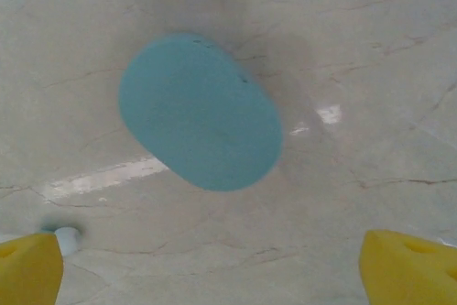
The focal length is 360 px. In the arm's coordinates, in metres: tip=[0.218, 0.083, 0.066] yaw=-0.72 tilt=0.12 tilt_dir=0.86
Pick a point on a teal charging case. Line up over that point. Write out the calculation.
Teal charging case: at (199, 123)
Spot straight below the gripper: (208, 184)
Gap right in the picture: about -0.002 m
Gap up in the picture: about 0.024 m
Picture right, in the arm's axes = (cos(yaw), sin(yaw)) = (cos(-0.72), sin(-0.72)) = (0.752, -0.659)
Picture up, in the arm's axes = (-sin(yaw), cos(yaw)) = (0.659, 0.752)
Move = gap right * picture right + gap up * picture up = -0.002 * (0.752, -0.659) + 0.024 * (0.659, 0.752) = (0.014, 0.019) m
Target = tip + move = (0.218, 0.083) + (0.014, 0.019) = (0.232, 0.102) m
Distance to move = sqrt(0.014^2 + 0.019^2) = 0.024 m
Lined up before the move (within 0.02 m)? 0.024 >= 0.02, so no
